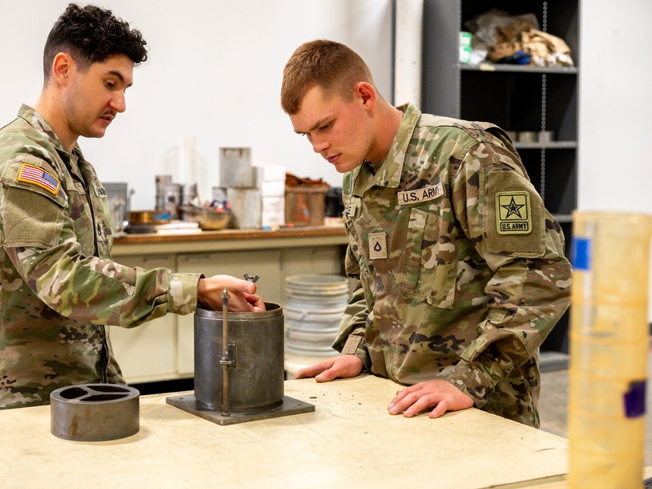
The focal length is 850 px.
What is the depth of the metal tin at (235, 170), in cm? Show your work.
Opposite edges: (235, 147), (235, 188)
True size ≈ 23.9 cm
Apparent size = 188 - 147 = 41 px
Distance from the camera = focal length × true size / apparent size = 850 × 23.9 / 41 = 495.5 cm
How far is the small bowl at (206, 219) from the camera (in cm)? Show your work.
Opposite edges: (182, 215), (231, 220)
True size ≈ 27.6 cm
Apparent size = √((231 - 182)² + (220 - 215)²) = 49 px
Distance from the camera = focal length × true size / apparent size = 850 × 27.6 / 49 = 478.8 cm
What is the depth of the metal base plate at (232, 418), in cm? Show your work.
Opposite edges: (167, 403), (315, 406)
True size ≈ 33.8 cm
Apparent size = √((315 - 167)² + (406 - 403)²) = 148 px
Distance from the camera = focal length × true size / apparent size = 850 × 33.8 / 148 = 194.1 cm
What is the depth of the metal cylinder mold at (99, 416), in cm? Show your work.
Opposite edges: (50, 412), (140, 412)
True size ≈ 18.5 cm
Apparent size = 140 - 50 = 90 px
Distance from the camera = focal length × true size / apparent size = 850 × 18.5 / 90 = 174.7 cm
